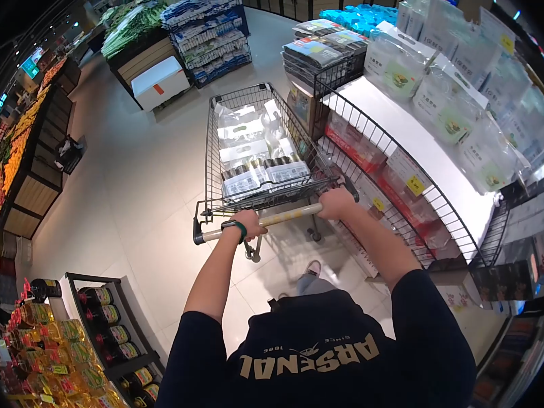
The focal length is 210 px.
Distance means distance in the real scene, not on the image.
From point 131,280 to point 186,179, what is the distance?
1.017 m

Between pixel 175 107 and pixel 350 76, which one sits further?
pixel 175 107

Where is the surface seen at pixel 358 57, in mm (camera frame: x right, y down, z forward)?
(337, -554, 601)

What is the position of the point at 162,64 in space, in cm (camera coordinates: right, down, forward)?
(-115.3, -151.4, 164.4)

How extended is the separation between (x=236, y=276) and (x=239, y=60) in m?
2.311

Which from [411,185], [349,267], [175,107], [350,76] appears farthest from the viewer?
[175,107]

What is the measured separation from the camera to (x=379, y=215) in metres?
0.872

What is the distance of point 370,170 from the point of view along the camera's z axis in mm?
790

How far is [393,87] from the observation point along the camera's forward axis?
0.587 metres

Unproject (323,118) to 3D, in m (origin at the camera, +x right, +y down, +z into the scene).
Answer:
(0.214, -0.347, 0.785)

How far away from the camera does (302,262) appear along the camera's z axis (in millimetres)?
1433

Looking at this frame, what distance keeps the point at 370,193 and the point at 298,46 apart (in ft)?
2.018

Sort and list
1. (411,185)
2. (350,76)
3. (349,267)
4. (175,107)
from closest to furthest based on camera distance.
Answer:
(411,185)
(350,76)
(349,267)
(175,107)

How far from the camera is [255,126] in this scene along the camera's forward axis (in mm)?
1012

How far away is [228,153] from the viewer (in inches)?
37.52

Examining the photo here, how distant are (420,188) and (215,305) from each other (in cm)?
60.6

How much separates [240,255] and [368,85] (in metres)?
1.332

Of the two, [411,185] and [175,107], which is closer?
[411,185]

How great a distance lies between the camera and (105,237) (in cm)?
160.1

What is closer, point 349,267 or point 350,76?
point 350,76

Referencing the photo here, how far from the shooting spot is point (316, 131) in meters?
0.838

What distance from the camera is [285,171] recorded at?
2.971ft

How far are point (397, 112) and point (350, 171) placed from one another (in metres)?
0.325
